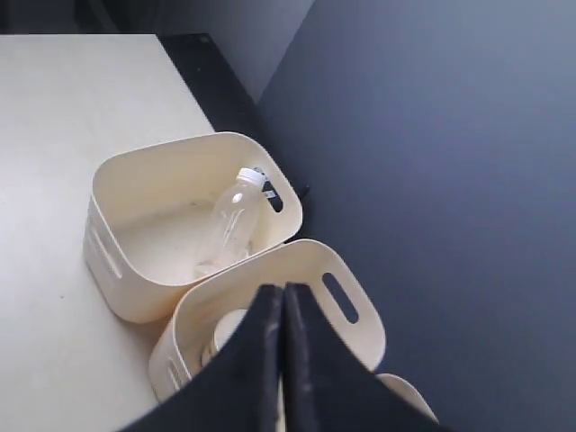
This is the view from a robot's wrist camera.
distance from camera to the point at column 186, row 297 = 45.1cm
deeper of the point at column 418, row 44 and the point at column 64, row 103 = the point at column 418, row 44
the point at column 348, row 338 z distance from camera = 57.5cm
farther from lens, the point at column 81, row 153 or the point at column 353, row 21 = the point at column 353, row 21
the point at column 226, row 51 depth (from camera) = 121.8cm
true distance the point at column 348, row 338 to the point at column 64, row 103 = 53.5cm
measured distance the point at column 81, row 153 to the point at column 186, row 297 = 31.7cm
